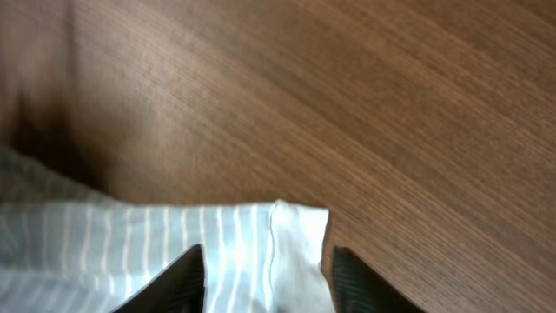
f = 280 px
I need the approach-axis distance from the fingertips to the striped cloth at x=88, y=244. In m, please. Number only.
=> 0.059
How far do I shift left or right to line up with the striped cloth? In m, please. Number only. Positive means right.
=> -0.114
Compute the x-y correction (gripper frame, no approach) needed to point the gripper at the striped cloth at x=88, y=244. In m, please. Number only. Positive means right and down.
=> -0.114, 0.048
